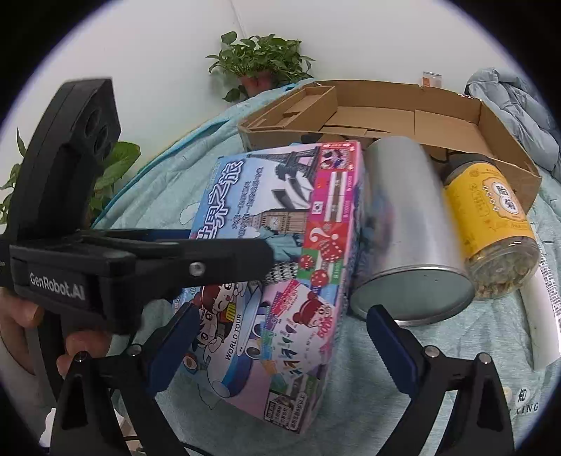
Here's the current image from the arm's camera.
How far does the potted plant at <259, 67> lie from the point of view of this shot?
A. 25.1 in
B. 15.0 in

A

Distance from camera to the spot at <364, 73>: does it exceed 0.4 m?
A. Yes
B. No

A

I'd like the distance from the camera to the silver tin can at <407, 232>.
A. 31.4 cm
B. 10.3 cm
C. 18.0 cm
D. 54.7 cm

B

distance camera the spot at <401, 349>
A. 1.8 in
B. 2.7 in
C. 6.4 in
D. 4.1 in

B

